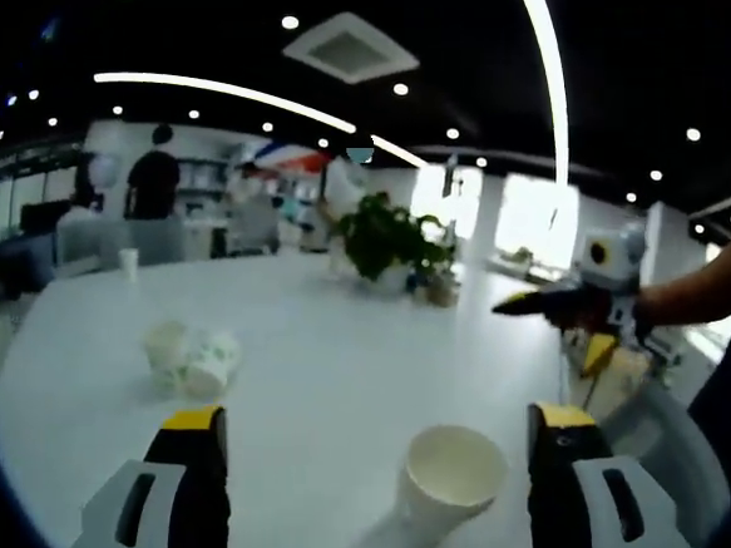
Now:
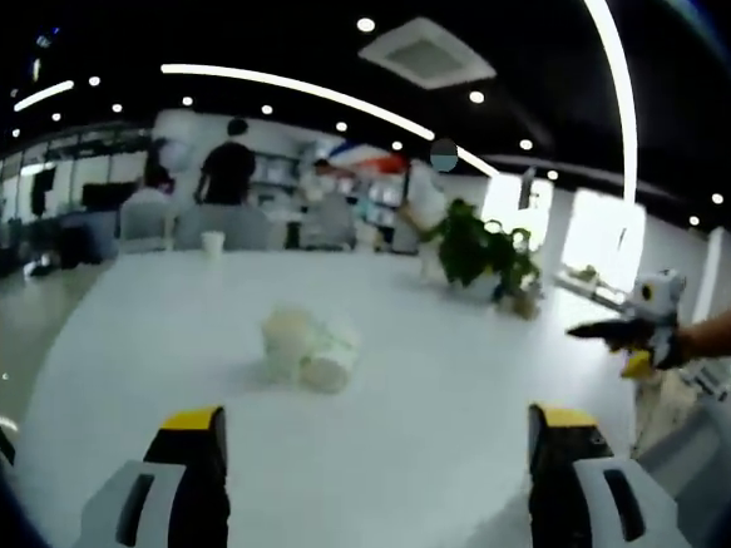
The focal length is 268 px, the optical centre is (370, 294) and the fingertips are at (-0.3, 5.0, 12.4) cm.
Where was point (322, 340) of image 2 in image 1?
[196, 351]
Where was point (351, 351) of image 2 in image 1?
[226, 360]
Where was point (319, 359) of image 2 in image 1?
[193, 371]
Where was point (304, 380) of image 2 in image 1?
[189, 392]
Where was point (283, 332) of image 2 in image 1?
[160, 347]
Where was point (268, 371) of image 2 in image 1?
[155, 386]
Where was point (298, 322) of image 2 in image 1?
[173, 335]
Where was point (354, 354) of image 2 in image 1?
[230, 362]
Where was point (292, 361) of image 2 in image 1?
[172, 375]
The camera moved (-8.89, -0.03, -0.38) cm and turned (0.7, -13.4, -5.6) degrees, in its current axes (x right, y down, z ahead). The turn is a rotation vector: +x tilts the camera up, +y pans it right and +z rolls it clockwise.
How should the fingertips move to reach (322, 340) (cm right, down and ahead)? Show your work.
Same point in image 1: (196, 351)
Lens distortion: too large to triangulate
Depth ≈ 31.8 cm
Right of the camera = (x − centre x) × depth ÷ focal length = (322 − 370) × 31.8 ÷ 268 = -5.7 cm
Down from the camera = (y − centre y) × depth ÷ focal length = (340 − 294) × 31.8 ÷ 268 = 5.5 cm
From the fingertips = (right, down, depth) − fingertips = (-5.7, 5.5, 31.8) − (-0.3, 5.0, 12.4) = (-5.4, 0.5, 19.4) cm
If I closed now, would that point be between the fingertips? no
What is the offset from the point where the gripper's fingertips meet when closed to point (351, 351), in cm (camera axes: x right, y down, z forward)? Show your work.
Same point in image 1: (226, 360)
Lens distortion: too large to triangulate
Depth ≈ 33.0 cm
Right of the camera = (x − centre x) × depth ÷ focal length = (351 − 370) × 33.0 ÷ 268 = -2.3 cm
Down from the camera = (y − centre y) × depth ÷ focal length = (351 − 294) × 33.0 ÷ 268 = 7.0 cm
From the fingertips = (right, down, depth) − fingertips = (-2.3, 7.0, 33.0) − (-0.3, 5.0, 12.4) = (-2.0, 2.0, 20.6) cm
If I closed now, would that point be between the fingertips? no
